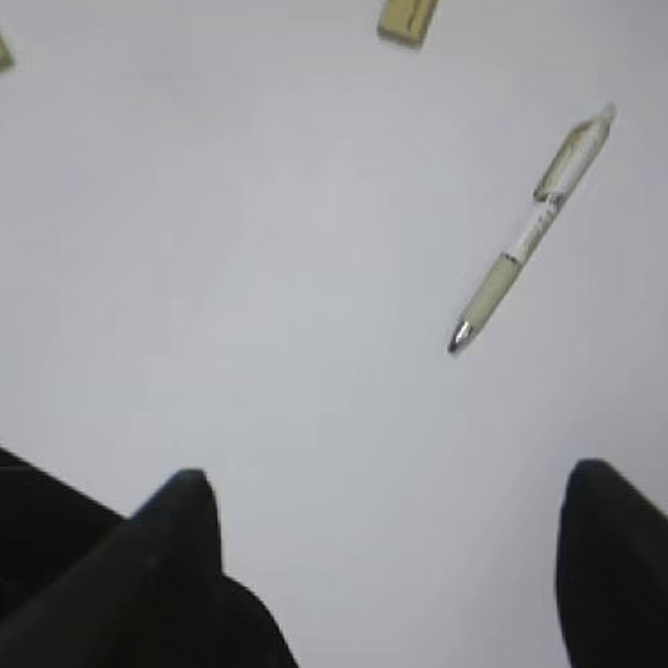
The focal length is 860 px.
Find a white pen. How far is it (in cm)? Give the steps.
Location: (536, 223)
Edge pixels: (451, 354), (608, 104)
Span in the image = sqrt((608 - 451)^2 + (354 - 104)^2) = 295 px
Physical span ≈ 14.2 cm
Distance from the camera = focal length * physical span / span in the image = 860 * 14.2 / 295 = 41.4 cm
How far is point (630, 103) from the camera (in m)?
0.42
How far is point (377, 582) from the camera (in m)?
0.40
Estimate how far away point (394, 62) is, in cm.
42.4
